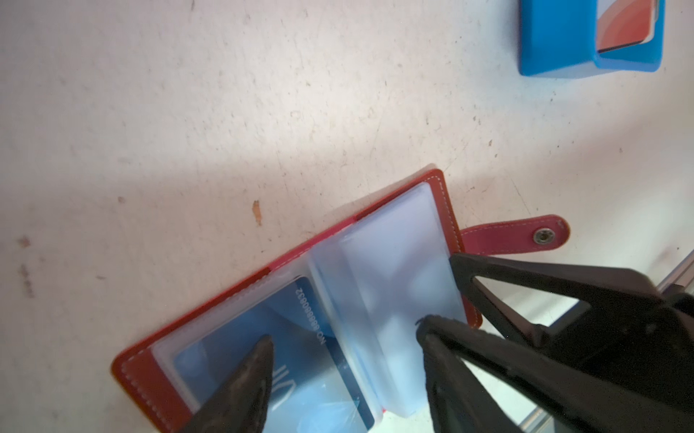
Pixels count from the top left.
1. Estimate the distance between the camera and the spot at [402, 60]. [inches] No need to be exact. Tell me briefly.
Around 5 in.
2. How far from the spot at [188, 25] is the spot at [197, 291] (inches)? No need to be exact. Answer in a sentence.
They're about 3 in apart.
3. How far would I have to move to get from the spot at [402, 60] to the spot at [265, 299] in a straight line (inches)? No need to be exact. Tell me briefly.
Roughly 5 in in a straight line.
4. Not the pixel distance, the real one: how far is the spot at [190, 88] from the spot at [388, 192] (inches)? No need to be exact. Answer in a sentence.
I'd say 4 in.
